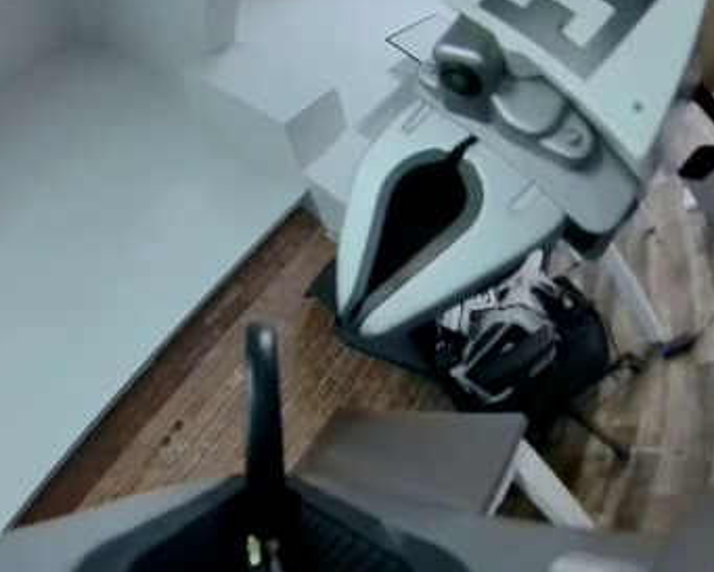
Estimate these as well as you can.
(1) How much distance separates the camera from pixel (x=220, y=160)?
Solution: Approx. 1.231 metres.
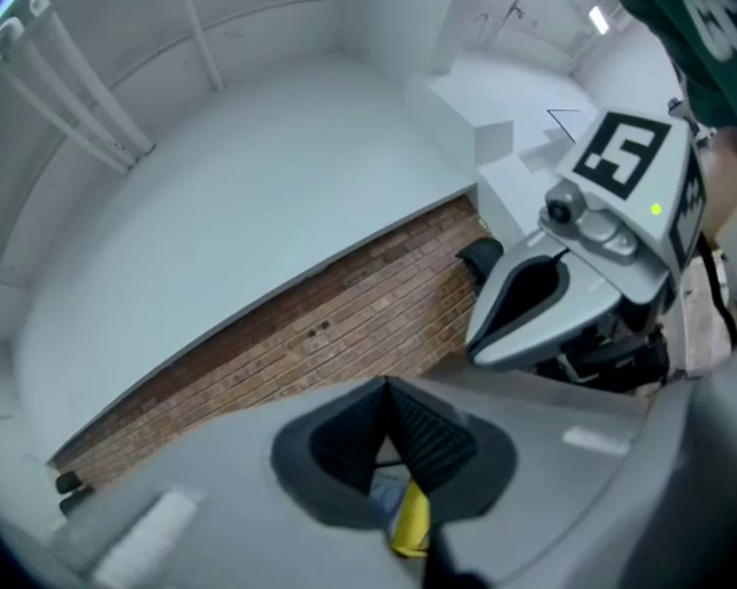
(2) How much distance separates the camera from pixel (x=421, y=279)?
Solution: Approx. 0.984 metres.
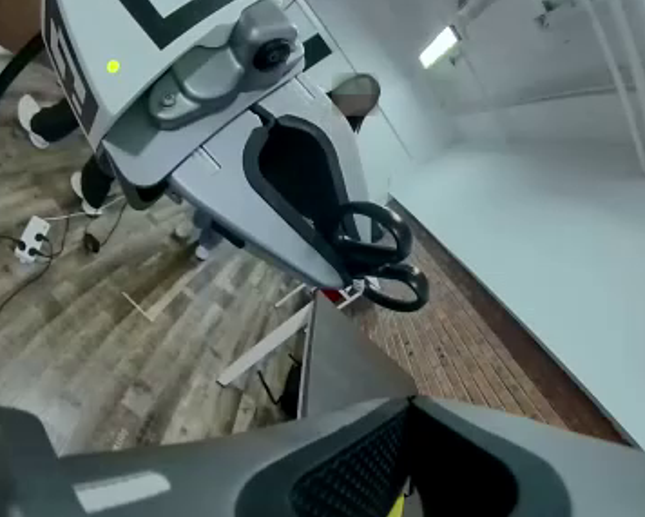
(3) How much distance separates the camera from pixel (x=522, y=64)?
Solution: Approx. 1.804 metres.
